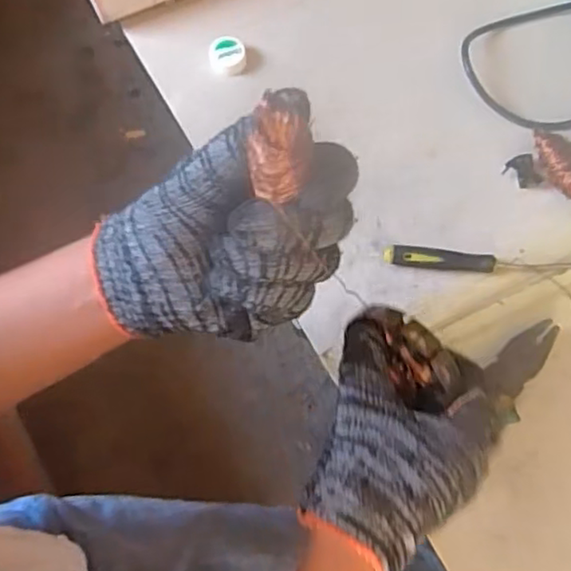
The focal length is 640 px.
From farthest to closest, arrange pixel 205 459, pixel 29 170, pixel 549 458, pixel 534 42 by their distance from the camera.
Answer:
pixel 29 170 > pixel 205 459 > pixel 534 42 > pixel 549 458

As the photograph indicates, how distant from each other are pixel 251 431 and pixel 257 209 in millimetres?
678

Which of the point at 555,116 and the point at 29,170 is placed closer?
the point at 555,116

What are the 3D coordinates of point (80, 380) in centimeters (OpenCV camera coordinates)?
(-31.6, 14.9, 100.5)

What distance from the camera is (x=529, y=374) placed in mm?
455

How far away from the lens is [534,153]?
530mm

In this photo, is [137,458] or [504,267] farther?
[137,458]

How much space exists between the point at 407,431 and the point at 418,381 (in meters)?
0.031

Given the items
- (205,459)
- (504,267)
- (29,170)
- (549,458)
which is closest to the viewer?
(549,458)

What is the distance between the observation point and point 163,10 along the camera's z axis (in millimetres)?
604

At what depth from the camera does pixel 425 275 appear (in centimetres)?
50.4

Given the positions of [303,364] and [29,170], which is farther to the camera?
[29,170]

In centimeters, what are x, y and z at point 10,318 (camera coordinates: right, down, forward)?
(-13.9, 1.7, 33.3)

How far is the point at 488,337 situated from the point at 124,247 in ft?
0.981

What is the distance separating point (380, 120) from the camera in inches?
21.69

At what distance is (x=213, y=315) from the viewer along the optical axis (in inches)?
12.17

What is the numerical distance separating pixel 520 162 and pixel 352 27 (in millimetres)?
198

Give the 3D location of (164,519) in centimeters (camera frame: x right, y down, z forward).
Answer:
(-9.2, 18.0, 48.8)

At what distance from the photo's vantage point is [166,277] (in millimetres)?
302

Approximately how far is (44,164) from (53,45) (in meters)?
0.240

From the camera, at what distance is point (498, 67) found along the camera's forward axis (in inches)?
22.20

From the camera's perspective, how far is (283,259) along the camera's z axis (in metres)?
0.270

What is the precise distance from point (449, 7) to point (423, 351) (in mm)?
384
